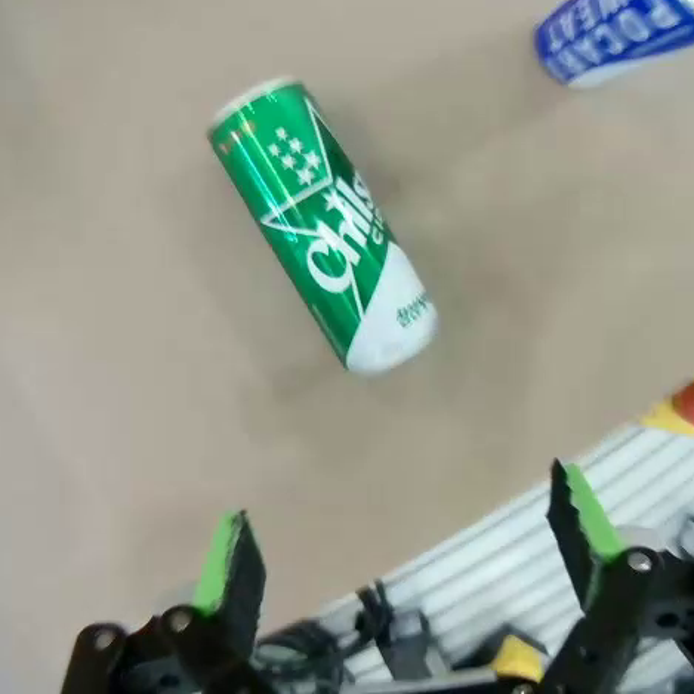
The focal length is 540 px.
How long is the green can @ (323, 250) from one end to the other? Roughly 137 millimetres.
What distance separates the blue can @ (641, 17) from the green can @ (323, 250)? Roughly 166 millimetres.
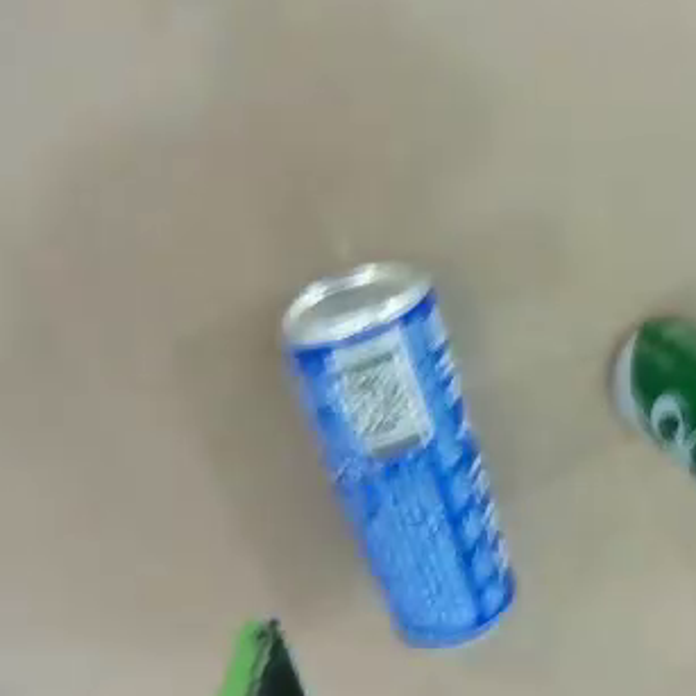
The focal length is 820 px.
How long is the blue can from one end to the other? Roughly 143 millimetres.
